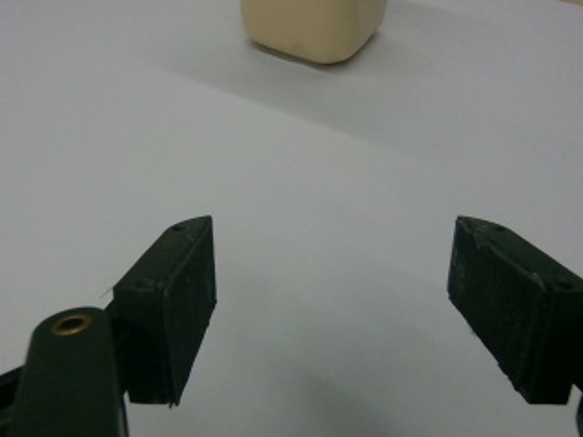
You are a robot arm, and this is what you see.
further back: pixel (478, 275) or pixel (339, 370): pixel (339, 370)
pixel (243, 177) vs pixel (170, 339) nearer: pixel (170, 339)
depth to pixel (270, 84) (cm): 24.9
